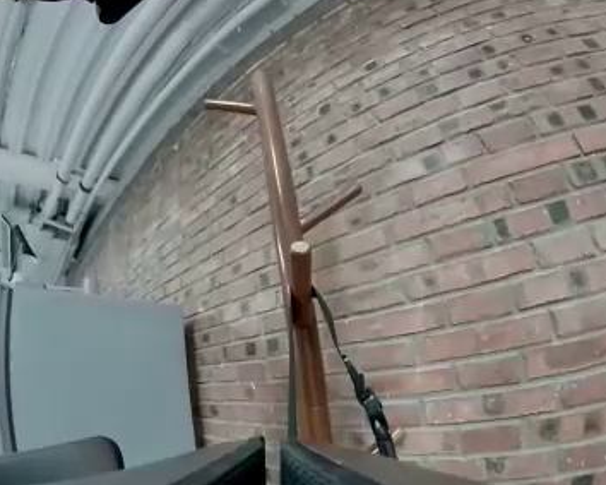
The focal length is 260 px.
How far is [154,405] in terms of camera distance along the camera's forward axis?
0.526 m

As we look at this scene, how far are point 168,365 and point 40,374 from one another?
0.346 metres

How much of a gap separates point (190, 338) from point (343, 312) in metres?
0.560

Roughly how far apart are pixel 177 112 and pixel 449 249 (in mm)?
1477

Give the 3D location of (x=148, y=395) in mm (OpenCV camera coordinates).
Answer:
(-406, 389, 522)

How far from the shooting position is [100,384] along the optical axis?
0.429 m

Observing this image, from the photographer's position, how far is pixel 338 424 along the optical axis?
45.9cm

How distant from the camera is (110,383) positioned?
0.452 meters

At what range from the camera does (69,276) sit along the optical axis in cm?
238.4

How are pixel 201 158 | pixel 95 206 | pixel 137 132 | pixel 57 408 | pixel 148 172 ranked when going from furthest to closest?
pixel 95 206
pixel 148 172
pixel 137 132
pixel 201 158
pixel 57 408

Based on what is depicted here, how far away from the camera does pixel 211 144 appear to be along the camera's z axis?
1.005 metres

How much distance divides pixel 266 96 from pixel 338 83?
1.456 feet

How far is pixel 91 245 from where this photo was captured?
6.193 feet

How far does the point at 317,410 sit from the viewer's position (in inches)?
7.91

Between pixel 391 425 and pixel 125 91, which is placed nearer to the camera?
pixel 391 425

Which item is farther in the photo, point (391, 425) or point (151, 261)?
point (151, 261)

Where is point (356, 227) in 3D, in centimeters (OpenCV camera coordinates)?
(11.7, -3.5, 57.3)
